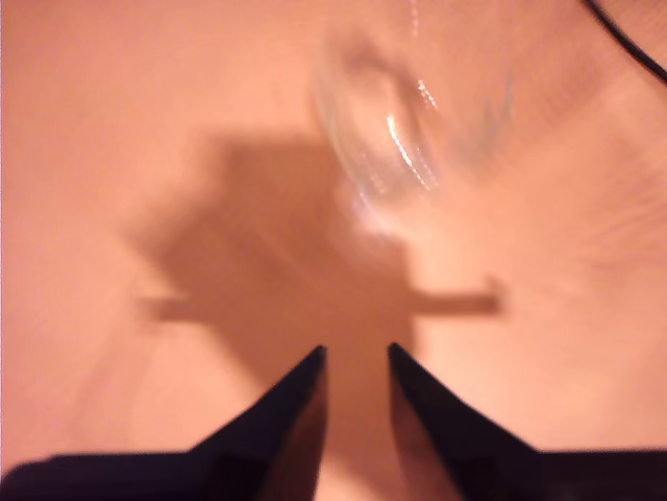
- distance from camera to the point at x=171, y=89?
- 28.6 cm
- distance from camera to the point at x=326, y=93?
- 28.0 cm
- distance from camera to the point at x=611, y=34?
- 27.2 cm
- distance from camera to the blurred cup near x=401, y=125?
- 27.5 cm
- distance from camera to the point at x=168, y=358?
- 27.5 cm
